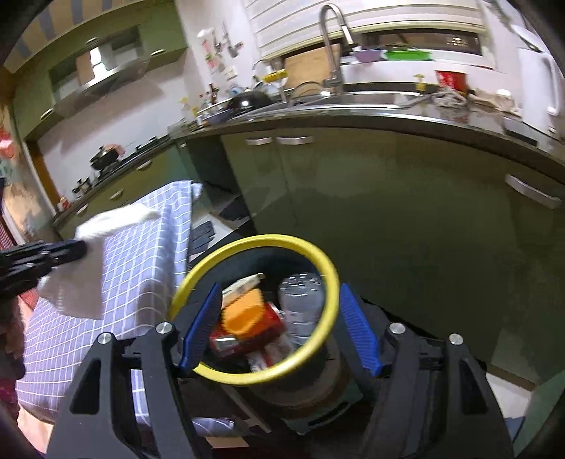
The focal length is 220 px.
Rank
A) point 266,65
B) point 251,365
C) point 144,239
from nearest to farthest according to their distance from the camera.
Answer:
point 251,365, point 144,239, point 266,65

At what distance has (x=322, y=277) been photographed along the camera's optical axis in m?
0.270

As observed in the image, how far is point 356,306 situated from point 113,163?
2074 mm

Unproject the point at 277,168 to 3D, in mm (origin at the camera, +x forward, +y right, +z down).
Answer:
(736, -7, -221)

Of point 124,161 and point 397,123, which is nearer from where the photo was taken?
point 397,123

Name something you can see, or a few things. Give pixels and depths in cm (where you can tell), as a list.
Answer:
- red can (247, 339): 25.7 cm
- lilac checked cloth (142, 268): 29.1 cm
- sink (354, 97)
- bin (328, 272): 25.9 cm
- clear plastic bottle (299, 297)

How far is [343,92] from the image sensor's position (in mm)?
772

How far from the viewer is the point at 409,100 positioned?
1.383 ft

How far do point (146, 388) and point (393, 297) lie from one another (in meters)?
0.762

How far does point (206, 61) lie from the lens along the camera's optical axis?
1411 millimetres

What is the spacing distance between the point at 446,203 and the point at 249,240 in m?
0.397

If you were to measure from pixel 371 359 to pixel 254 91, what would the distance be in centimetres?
129.3

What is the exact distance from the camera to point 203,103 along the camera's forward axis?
163.0 cm

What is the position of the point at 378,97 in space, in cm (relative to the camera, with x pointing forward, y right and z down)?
(61.2, 35.1, -47.8)

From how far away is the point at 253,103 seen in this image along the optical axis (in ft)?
3.395

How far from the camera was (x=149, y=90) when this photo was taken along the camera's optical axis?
1.529m

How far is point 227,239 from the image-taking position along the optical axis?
1.552m

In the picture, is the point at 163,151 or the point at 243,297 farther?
the point at 163,151
